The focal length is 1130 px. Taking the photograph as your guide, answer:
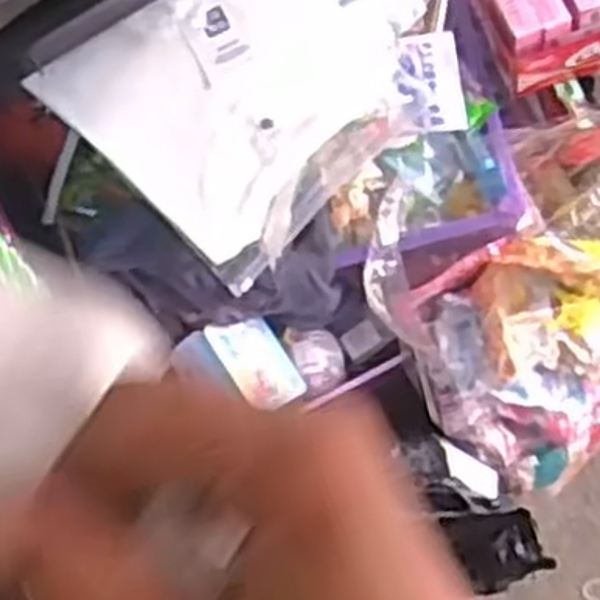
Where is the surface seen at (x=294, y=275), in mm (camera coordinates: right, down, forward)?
(-5, -25, 1151)

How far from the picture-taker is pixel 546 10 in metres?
1.119

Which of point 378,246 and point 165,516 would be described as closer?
point 165,516

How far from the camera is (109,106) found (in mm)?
955

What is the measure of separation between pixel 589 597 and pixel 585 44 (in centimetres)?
65.2

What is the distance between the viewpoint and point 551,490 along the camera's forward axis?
1.365m

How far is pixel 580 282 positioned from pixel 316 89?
14.04 inches

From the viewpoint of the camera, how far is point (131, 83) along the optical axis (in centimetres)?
95.5

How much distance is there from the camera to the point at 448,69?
110.3 centimetres

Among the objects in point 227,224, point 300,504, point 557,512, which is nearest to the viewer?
point 300,504

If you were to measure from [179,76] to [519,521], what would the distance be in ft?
1.808

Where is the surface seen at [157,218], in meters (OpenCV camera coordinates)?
(-0.123, -0.072, 0.994)

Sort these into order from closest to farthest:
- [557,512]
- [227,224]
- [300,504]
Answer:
[300,504]
[227,224]
[557,512]

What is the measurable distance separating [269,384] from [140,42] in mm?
373

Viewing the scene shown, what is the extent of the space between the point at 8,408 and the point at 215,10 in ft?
2.448

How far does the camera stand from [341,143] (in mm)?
1075

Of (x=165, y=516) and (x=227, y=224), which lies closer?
(x=165, y=516)

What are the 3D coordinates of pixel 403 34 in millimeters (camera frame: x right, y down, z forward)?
(105, -268, 1123)

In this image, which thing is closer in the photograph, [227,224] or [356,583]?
[356,583]

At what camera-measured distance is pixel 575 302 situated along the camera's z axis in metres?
1.196

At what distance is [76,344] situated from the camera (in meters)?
0.272

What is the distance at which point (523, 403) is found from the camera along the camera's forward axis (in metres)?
1.217

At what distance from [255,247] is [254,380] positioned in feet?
0.543
